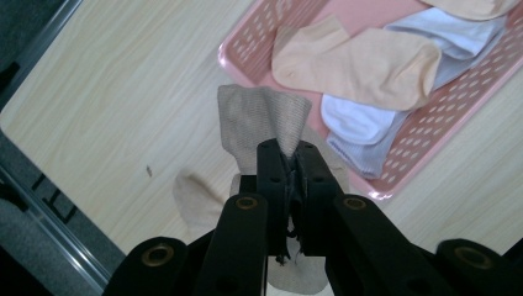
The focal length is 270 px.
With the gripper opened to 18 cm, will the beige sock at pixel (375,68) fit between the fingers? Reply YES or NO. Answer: YES
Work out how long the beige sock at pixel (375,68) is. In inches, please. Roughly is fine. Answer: I'd say 7 in.
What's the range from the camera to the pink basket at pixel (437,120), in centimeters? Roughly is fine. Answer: Somewhere near 26 cm.
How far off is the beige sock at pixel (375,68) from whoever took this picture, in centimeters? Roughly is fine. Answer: About 29 cm from the camera.
